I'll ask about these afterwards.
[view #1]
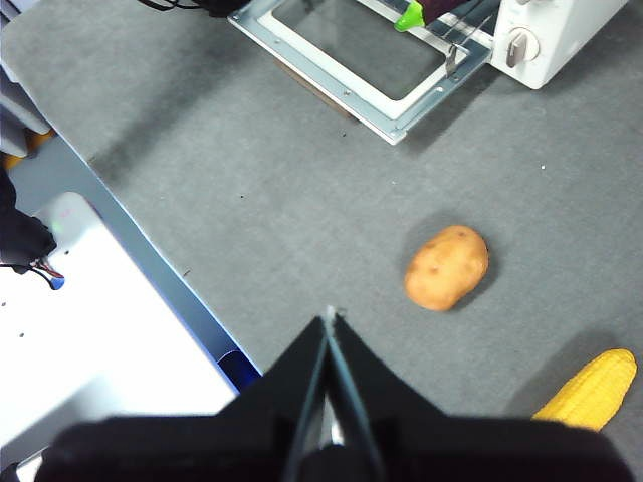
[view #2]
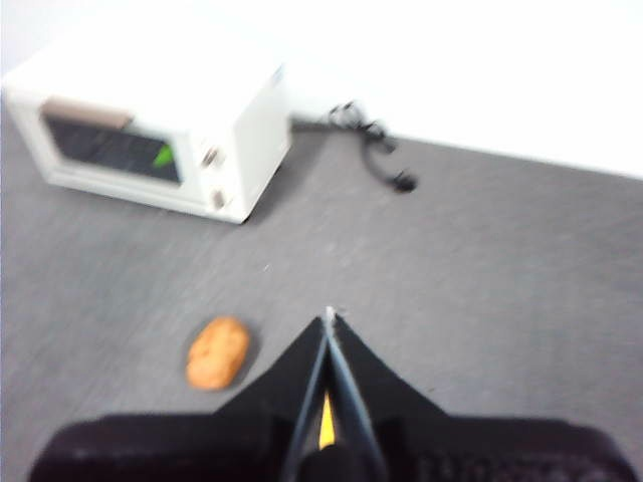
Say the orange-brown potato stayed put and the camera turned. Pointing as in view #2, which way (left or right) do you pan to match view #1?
Left.
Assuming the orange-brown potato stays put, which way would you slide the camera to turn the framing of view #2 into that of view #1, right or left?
Left.
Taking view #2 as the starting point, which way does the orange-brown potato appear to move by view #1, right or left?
Right.
